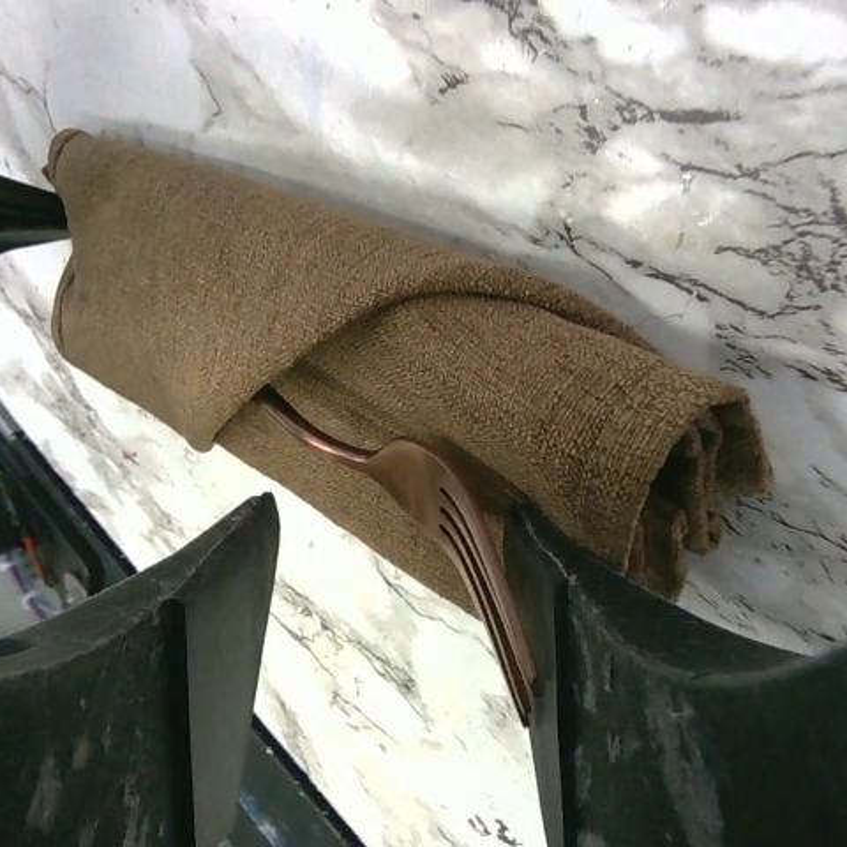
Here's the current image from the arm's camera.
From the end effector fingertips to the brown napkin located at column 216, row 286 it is 7.4 centimeters.
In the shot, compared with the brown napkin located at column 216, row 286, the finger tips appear lower.
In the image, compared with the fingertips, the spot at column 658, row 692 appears lower.
